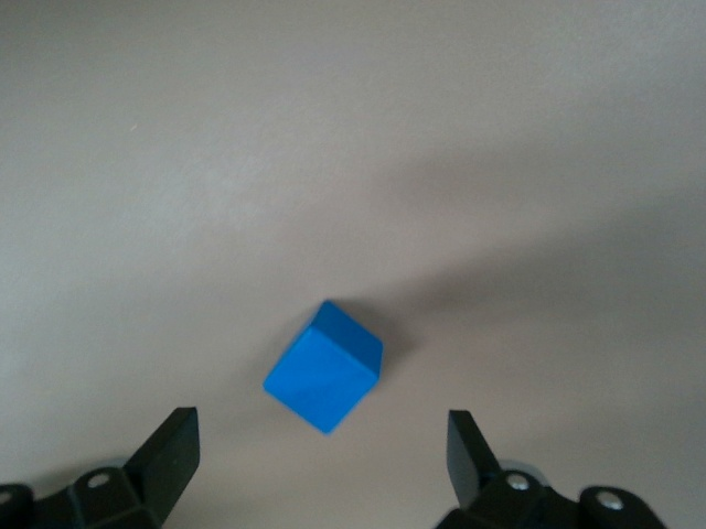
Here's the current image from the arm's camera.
How far away along the pointing direction is the blue block from the gripper fingertips?
A) 7.0 cm
B) 63.1 cm
C) 30.3 cm
D) 14.5 cm
=> A
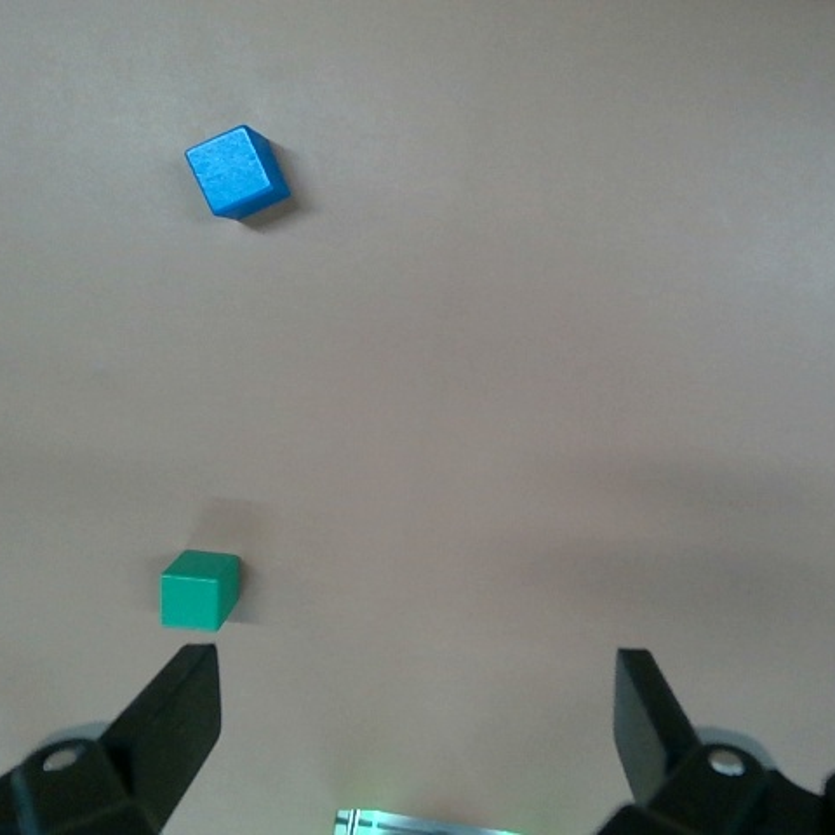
How far away along the pointing direction is the blue block located at column 239, row 174 from the gripper fingertips?
A) 34.3 cm
B) 17.5 cm
C) 4.5 cm
D) 8.9 cm
=> A
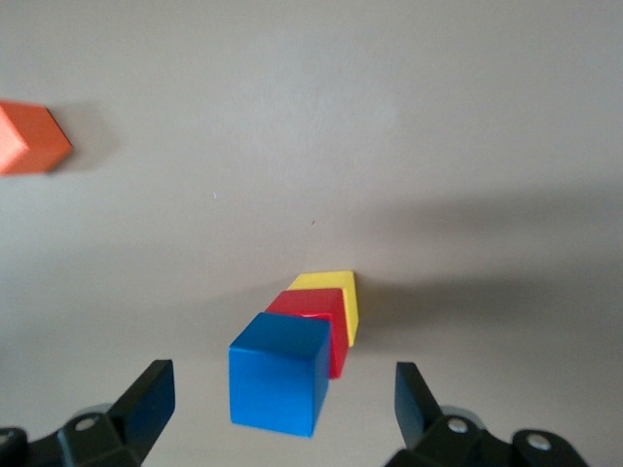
How far away along the pointing direction is the yellow block located at column 336, row 279 from the gripper fingertips?
A) 3.6 cm
B) 31.1 cm
C) 15.1 cm
D) 7.4 cm
=> C
